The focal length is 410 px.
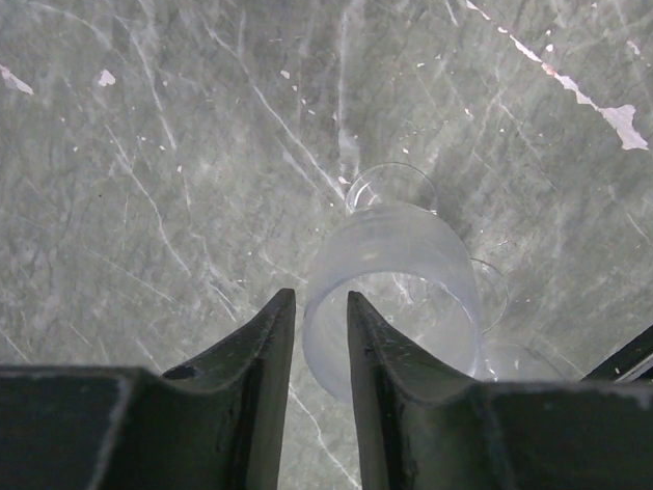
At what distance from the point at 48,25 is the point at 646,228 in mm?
445

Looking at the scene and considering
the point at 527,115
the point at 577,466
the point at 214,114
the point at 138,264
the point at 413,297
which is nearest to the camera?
the point at 577,466

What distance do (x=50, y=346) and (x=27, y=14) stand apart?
0.950 ft

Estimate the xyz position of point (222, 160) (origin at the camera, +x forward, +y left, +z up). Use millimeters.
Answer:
(304, 78, 63)

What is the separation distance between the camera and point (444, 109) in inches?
10.65

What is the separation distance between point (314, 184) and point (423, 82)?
0.332ft

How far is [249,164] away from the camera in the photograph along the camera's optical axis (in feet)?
0.991

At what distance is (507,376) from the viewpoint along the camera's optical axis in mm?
325

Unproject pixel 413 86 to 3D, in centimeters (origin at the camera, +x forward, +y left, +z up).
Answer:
(26.9, -5.8, 10.5)

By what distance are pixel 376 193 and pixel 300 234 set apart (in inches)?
2.59

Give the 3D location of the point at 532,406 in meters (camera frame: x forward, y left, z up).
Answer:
(0.034, -0.017, -0.013)

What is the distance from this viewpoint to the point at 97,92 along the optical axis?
0.301 metres

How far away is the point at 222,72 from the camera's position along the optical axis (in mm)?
283

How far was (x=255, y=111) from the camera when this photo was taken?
11.37 inches

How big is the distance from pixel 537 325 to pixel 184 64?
0.325 metres

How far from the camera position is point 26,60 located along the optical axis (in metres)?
0.300

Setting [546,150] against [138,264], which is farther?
[138,264]

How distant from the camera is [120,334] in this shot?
0.374 m

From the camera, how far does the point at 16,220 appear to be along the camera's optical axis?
349 mm

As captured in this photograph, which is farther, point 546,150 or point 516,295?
point 516,295

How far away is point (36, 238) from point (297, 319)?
13.45 inches

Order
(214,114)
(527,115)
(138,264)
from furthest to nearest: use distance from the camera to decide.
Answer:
1. (138,264)
2. (214,114)
3. (527,115)

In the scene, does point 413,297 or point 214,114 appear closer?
point 214,114
